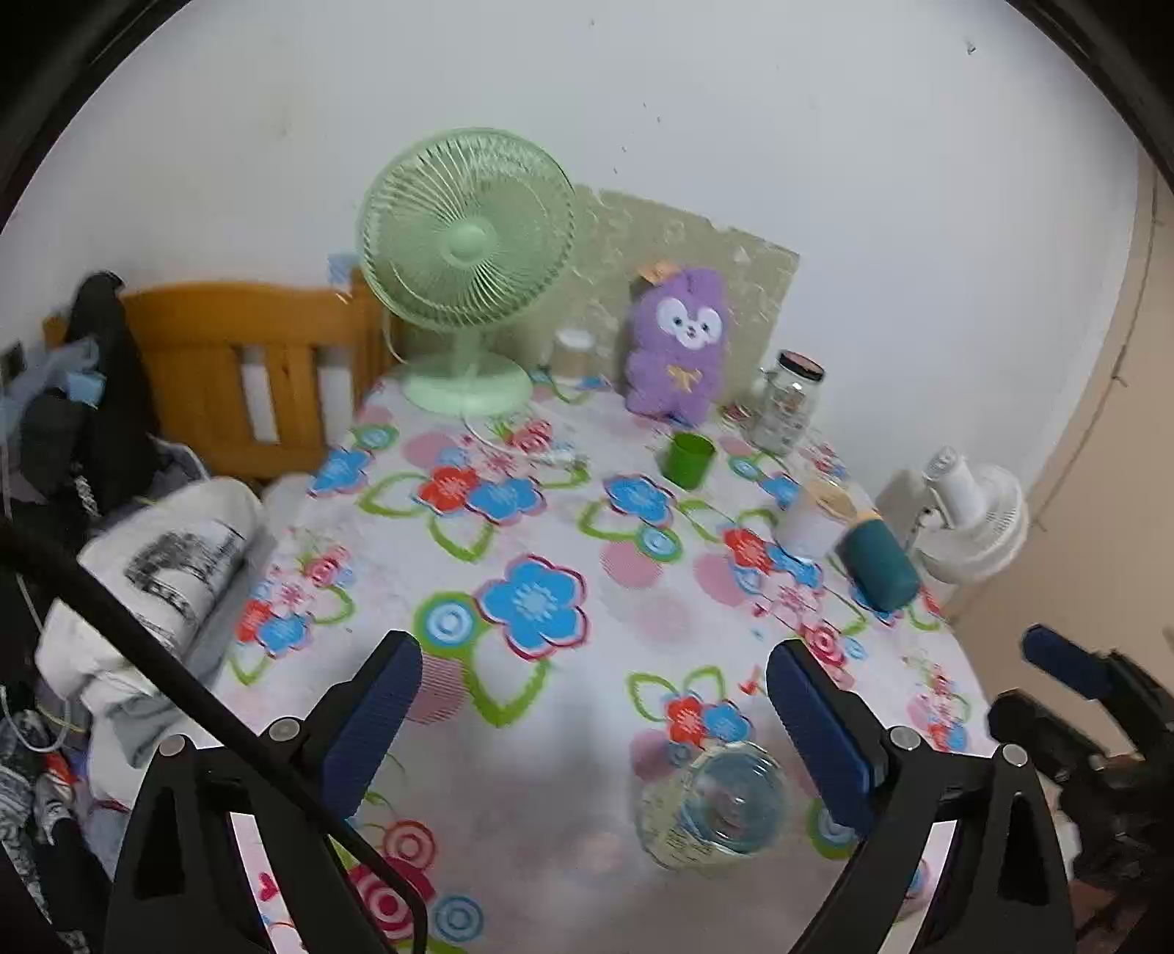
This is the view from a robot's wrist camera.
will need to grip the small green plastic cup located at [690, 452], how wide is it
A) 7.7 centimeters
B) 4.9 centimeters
B

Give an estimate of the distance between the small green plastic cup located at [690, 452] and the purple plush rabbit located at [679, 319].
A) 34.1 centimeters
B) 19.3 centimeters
B

